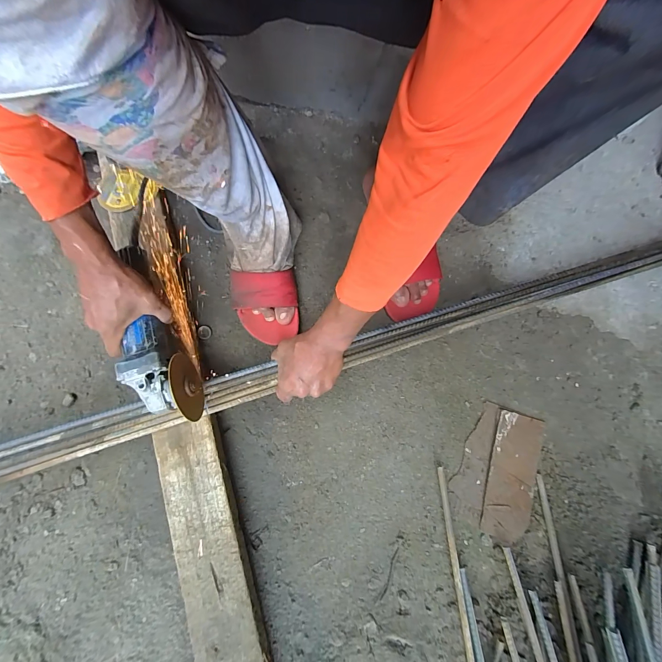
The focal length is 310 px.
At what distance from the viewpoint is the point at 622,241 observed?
598 mm

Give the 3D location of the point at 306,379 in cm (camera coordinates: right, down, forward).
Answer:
(-3.5, 7.1, 45.5)

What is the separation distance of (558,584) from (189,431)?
0.612 metres

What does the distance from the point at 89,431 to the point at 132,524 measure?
173 mm

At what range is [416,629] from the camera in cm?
48.0

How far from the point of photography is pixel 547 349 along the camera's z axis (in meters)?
0.564

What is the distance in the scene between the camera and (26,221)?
581mm

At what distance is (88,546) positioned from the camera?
515mm

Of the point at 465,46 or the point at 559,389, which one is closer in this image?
the point at 465,46

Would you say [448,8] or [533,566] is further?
[533,566]

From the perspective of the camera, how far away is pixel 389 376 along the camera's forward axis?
0.556 metres

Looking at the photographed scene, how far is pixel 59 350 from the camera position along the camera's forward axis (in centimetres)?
56.6

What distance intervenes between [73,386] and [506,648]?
2.661 ft

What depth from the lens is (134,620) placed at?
491 mm

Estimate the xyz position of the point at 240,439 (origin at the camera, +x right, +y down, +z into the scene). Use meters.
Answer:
(-0.157, 0.187, 0.541)

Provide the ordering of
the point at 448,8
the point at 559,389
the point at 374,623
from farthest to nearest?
the point at 559,389 → the point at 374,623 → the point at 448,8

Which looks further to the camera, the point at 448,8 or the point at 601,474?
the point at 601,474

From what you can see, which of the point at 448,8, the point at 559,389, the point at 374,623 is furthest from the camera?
the point at 559,389

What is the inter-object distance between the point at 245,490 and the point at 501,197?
566 millimetres

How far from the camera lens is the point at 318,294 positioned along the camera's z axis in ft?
1.931

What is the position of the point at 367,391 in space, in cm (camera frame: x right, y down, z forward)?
(6.5, 10.7, 55.3)

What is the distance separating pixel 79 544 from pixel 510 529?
70.3 cm

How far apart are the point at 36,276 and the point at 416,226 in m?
0.684
